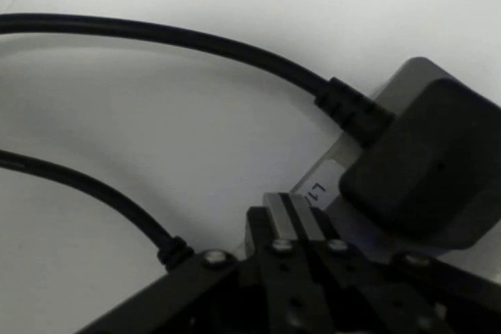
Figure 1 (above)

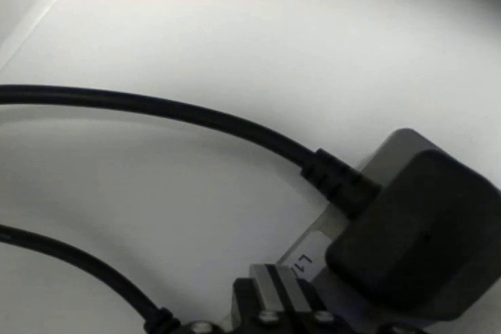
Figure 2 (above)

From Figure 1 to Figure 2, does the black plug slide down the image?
Yes
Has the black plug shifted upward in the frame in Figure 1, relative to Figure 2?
Yes
